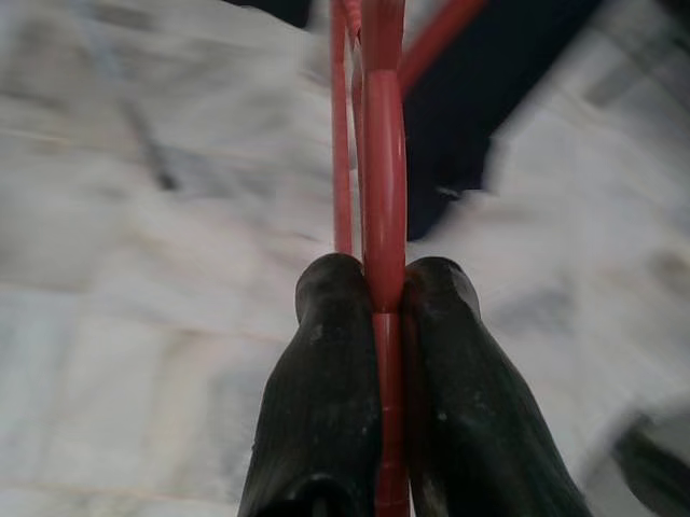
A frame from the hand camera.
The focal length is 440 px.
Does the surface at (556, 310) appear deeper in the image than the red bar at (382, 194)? Yes
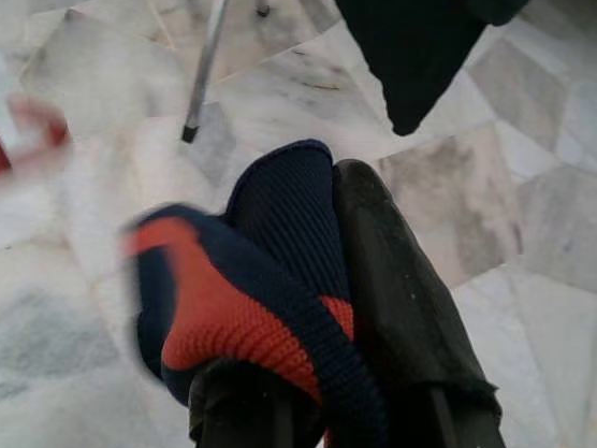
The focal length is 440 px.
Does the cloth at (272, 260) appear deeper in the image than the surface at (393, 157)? No
